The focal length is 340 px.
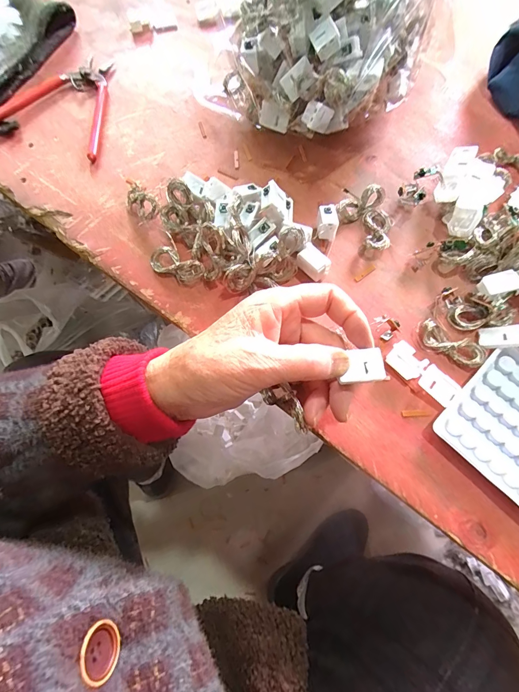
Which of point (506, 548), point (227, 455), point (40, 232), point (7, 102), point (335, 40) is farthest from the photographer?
point (40, 232)

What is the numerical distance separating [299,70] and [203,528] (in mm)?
741

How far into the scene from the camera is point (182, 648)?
0.188 metres

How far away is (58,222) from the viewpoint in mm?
314

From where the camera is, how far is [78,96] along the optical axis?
37.8cm

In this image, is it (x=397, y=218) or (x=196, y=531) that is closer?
(x=397, y=218)

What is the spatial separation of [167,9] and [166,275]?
41.4 cm

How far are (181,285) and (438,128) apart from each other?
12.45 inches

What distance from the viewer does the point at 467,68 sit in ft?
1.281

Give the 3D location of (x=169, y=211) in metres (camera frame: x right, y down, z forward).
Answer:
(-0.079, -0.118, 0.298)

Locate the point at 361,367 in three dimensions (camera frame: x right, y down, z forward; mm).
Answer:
(60, 13, 201)

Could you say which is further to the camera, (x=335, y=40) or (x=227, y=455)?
(x=227, y=455)

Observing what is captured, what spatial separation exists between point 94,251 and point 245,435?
0.436m

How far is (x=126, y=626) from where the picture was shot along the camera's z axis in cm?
17.5

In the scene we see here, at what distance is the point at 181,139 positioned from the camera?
35.1 centimetres

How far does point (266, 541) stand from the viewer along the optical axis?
68.8 cm

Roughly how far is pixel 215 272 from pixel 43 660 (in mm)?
238

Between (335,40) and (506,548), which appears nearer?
(506,548)

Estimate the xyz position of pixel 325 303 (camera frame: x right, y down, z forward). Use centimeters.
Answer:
(4.1, -2.6, 21.1)

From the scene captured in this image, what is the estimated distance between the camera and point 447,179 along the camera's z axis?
1.001 ft

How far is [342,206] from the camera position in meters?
0.303

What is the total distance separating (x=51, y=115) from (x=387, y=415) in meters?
0.452

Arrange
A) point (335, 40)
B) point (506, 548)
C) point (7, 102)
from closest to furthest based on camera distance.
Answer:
point (506, 548) < point (335, 40) < point (7, 102)
